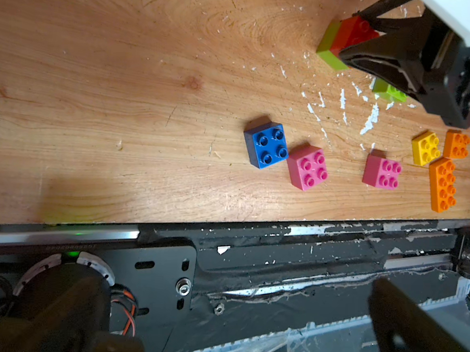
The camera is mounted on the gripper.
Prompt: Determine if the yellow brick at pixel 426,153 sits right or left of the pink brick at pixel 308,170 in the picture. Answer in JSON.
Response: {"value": "right"}

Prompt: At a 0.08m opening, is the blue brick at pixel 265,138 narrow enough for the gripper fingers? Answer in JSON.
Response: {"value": true}

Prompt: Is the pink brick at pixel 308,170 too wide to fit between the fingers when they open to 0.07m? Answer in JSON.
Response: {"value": false}

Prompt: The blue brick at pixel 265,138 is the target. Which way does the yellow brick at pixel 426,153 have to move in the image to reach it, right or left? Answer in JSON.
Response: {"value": "left"}

